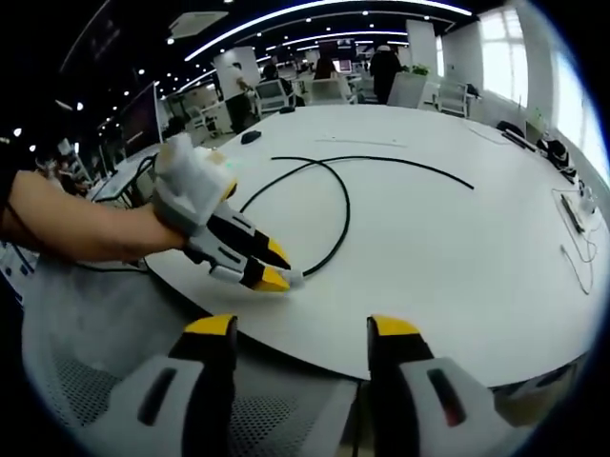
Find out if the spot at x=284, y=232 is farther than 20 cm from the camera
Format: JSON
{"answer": true}

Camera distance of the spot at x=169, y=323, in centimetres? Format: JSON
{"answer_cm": 23.2}

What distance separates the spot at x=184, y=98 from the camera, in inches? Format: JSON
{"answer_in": 155.7}

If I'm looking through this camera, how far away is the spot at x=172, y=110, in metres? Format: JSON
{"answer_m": 3.861}

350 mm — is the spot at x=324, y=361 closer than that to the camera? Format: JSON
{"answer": true}

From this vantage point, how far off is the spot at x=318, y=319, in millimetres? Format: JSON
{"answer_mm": 220}

